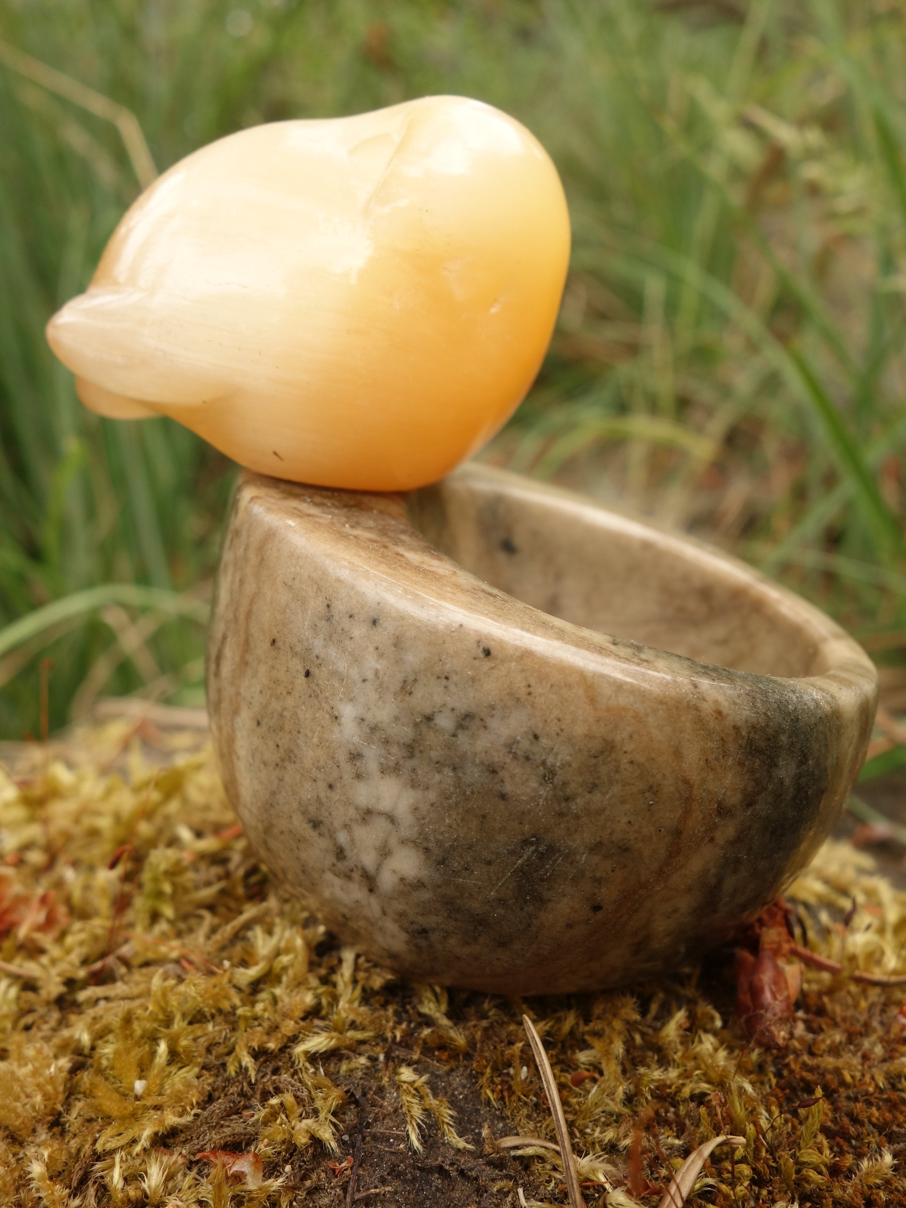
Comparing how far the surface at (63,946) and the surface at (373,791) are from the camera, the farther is the surface at (63,946).
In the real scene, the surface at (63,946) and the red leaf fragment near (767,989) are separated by 2.9 in, point to point.
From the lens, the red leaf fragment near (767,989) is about 4.9 in away.
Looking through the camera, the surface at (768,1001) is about 4.9 in away.
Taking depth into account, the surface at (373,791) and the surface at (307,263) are 1.9 in apart.
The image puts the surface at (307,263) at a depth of 4.6 in.
